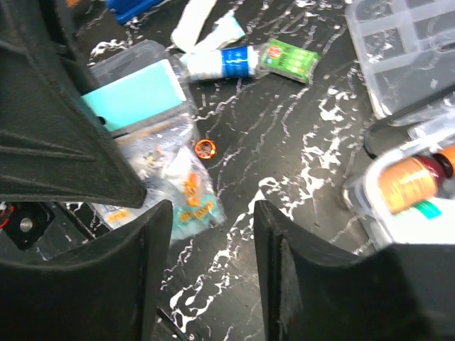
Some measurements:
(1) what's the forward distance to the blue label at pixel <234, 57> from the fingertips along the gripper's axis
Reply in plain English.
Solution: I'd say 232mm.
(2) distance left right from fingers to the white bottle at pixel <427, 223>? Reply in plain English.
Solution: Probably 194mm right.
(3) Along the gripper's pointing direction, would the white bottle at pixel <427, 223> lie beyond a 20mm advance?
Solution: yes
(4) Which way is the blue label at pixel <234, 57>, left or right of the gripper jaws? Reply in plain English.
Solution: Right!
